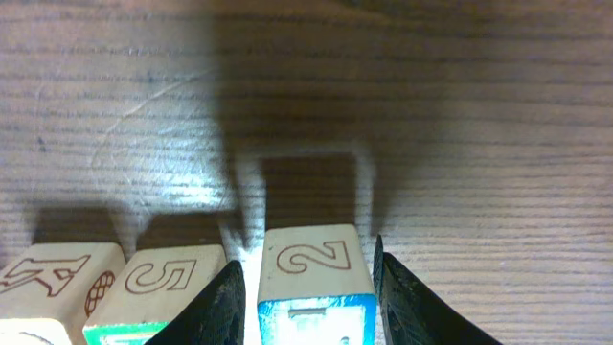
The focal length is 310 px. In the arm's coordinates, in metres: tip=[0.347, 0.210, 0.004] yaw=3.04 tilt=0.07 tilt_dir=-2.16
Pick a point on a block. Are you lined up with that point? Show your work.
Block: pixel (316, 293)
Going straight down, the gripper lands at: (302, 285)
Gap right in the picture ≈ 0.003 m
Gap up in the picture ≈ 0.009 m (measured parallel to the ground, though from here the point appears below the landing spot)
Picture right, in the arm's axes = (cos(yaw), sin(yaw)) = (cos(3.04), sin(3.04)) = (-0.995, 0.101)
Picture up, in the arm's axes = (-sin(yaw), cos(yaw)) = (-0.101, -0.995)
Move = gap right × picture right + gap up × picture up = 0.003 × (-0.995, 0.101) + 0.009 × (-0.101, -0.995) = (-0.004, -0.009) m
Goal = tip + move = (0.347, 0.210) + (-0.004, -0.009) = (0.343, 0.201) m
Distance to move = √((-0.004)² + (-0.009)²) = 0.010 m
Lined up (within 0.02 m)? 0.010 < 0.02, so yes
